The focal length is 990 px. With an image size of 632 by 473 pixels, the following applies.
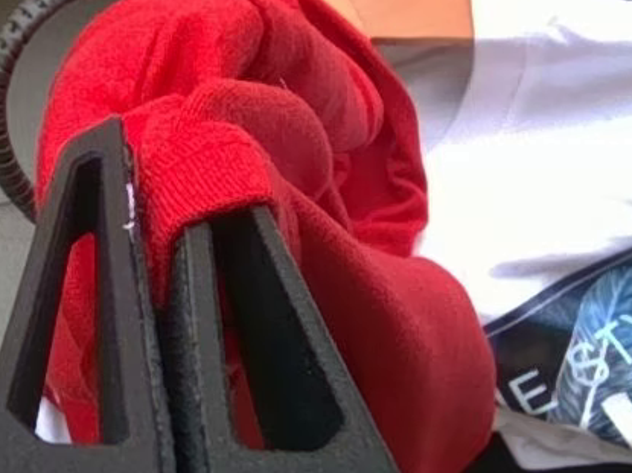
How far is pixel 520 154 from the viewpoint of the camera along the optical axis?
471 mm

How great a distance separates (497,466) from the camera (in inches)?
18.37

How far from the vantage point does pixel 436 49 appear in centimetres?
46.2

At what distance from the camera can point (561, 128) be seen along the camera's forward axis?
476 millimetres

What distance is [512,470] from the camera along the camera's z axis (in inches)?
18.35

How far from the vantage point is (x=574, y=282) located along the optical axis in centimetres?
44.7

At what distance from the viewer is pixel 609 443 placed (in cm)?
44.9

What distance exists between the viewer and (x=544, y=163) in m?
0.465
